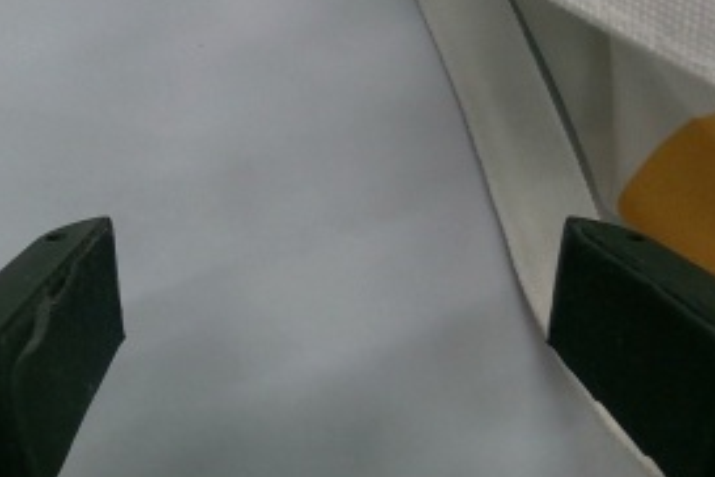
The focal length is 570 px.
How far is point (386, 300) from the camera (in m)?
0.152
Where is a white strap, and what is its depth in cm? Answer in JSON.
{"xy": [496, 134], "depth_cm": 16.2}
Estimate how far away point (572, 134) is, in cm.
16.0
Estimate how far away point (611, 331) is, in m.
0.083
